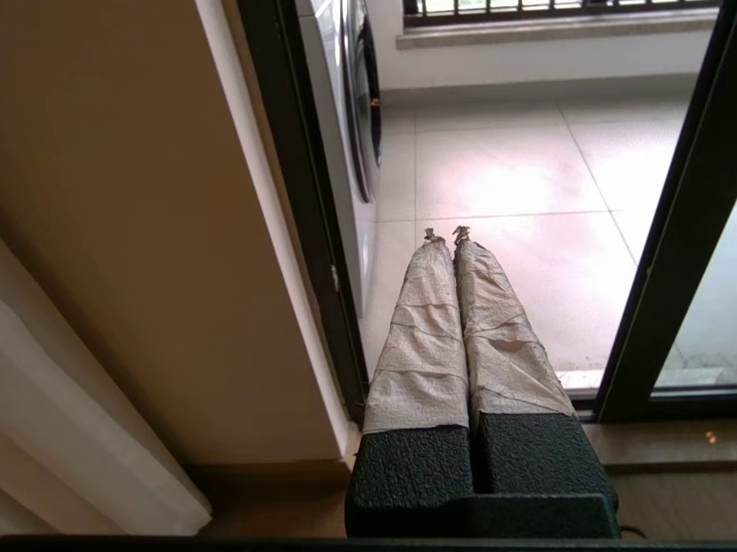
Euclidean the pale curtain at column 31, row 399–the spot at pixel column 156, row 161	329 mm.
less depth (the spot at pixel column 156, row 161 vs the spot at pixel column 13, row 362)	The spot at pixel column 156, row 161.
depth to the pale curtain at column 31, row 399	610 mm.
